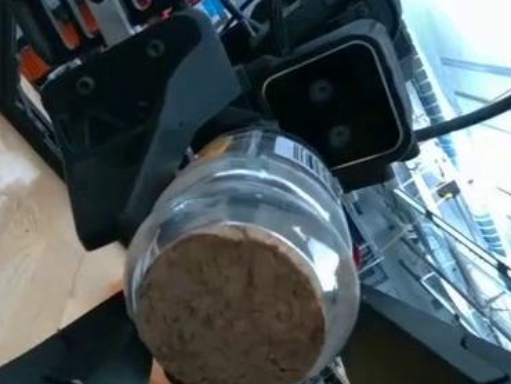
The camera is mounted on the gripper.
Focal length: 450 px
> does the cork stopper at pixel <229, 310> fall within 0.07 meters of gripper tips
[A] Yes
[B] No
A
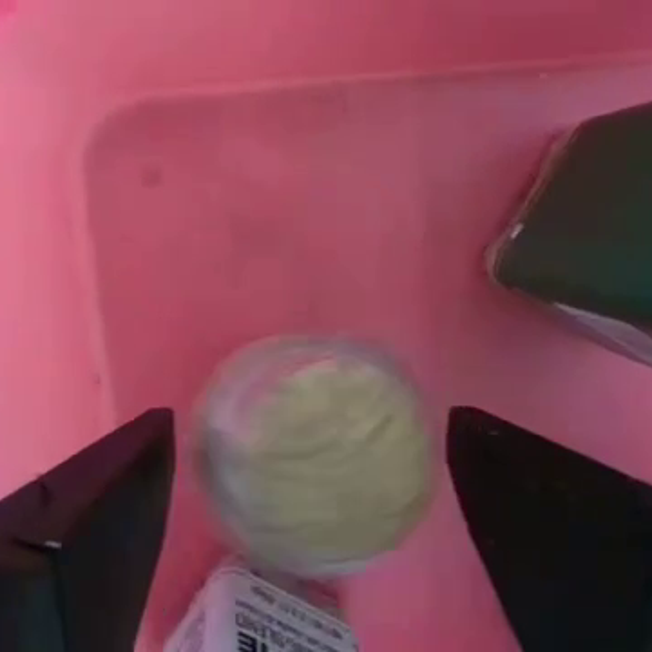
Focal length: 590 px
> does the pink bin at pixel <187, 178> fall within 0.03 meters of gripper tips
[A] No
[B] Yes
A
